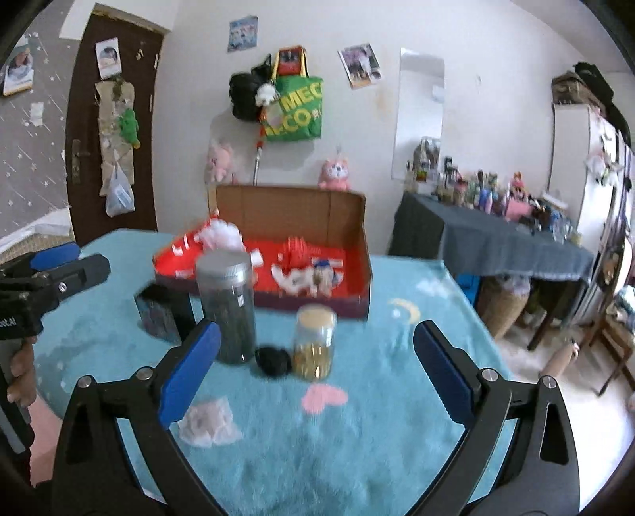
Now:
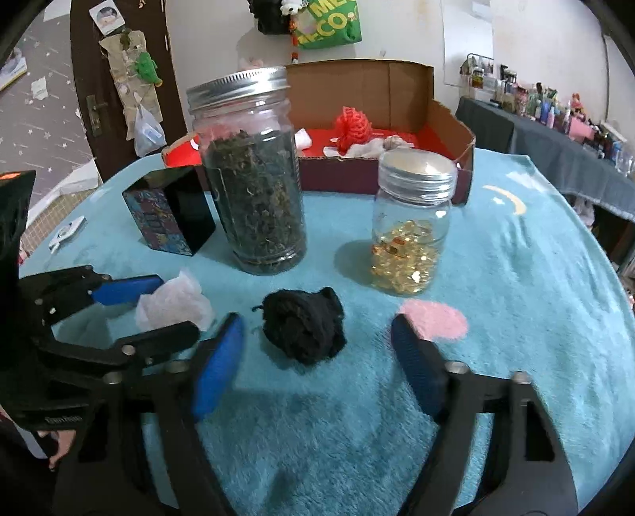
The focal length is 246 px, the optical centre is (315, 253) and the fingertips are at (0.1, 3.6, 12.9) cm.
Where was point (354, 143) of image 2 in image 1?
[294, 267]
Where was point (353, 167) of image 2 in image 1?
[288, 299]
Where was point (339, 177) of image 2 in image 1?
[279, 303]
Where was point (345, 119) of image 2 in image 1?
[289, 250]
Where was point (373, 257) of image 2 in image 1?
[293, 359]
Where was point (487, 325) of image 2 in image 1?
[360, 398]
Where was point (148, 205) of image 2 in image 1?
[157, 312]
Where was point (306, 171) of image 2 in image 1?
[258, 298]
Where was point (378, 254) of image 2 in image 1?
[295, 358]
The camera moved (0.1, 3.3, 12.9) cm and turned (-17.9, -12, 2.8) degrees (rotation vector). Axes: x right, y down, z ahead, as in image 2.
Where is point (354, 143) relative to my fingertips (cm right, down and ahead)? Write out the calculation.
Same point in image 1: (294, 267)
Lens distortion: too large to triangulate
Estimated depth ≈ 30.3 cm
Right of the camera ≈ 5.2 cm
Down from the camera ≈ -14.7 cm
Offset = (right, down, depth) - fingertips = (5.2, -14.7, 30.3) - (0.1, 3.6, 12.9) = (5.1, -18.3, 17.4) cm
If I closed now, would that point be between the fingertips? no
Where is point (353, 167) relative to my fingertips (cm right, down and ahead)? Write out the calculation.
Same point in image 1: (288, 299)
Lens distortion: too large to triangulate
Estimated depth ≈ 20.9 cm
Right of the camera ≈ 3.4 cm
Down from the camera ≈ -7.7 cm
Offset = (right, down, depth) - fingertips = (3.4, -7.7, 20.9) - (0.1, 3.6, 12.9) = (3.3, -11.3, 8.0) cm
If I closed now, would that point be between the fingertips? no
